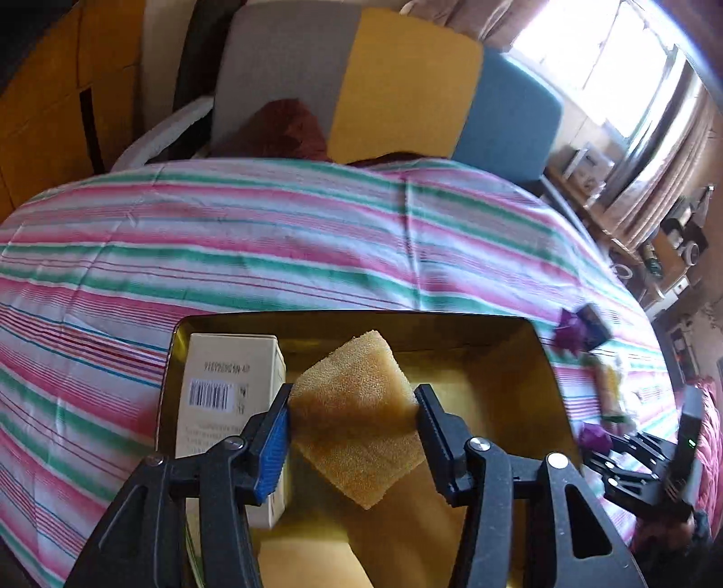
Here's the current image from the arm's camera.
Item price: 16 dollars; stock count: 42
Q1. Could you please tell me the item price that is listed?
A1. The listed item price is 16 dollars.

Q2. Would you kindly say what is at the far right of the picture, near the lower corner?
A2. It is a black mechanical gripper.

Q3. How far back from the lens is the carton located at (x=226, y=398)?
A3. 11.9 cm.

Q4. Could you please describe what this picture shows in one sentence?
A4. A black gripper holds a tan, sponge-like piece above a gold-coloured container on a striped cloth, with another gripper off to the right.

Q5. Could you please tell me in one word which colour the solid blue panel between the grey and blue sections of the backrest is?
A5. Yellow

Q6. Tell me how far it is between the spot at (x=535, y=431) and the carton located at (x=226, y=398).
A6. 24.0 cm.

